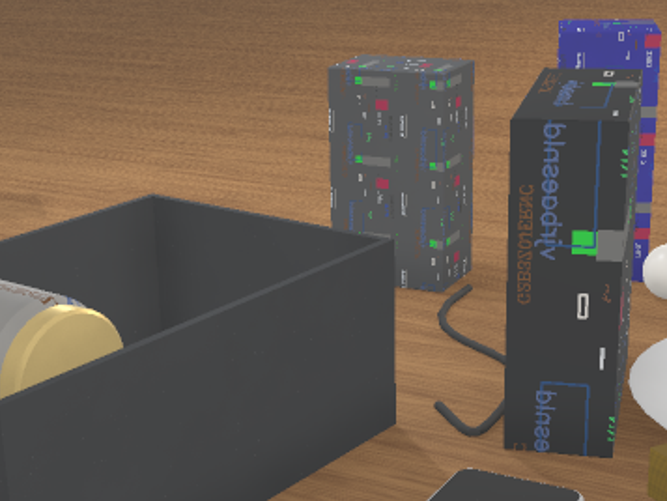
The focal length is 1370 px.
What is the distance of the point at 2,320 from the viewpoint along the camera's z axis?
25.87 inches

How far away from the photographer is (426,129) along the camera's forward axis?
41.58 inches

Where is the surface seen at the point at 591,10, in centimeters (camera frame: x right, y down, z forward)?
(49.3, -45.9, 266.4)

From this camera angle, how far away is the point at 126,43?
2410mm

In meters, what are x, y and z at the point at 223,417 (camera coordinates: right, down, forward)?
(-0.058, 0.087, 0.714)

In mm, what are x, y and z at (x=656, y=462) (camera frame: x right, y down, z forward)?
(175, 115, 742)

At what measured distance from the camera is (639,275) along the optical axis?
1.10 meters

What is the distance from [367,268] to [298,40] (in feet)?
5.40

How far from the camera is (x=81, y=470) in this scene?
0.64m

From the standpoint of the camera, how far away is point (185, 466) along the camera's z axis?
2.282 feet

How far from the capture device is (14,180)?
148.0 centimetres

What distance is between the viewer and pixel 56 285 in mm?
868

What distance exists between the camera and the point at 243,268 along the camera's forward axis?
0.89m
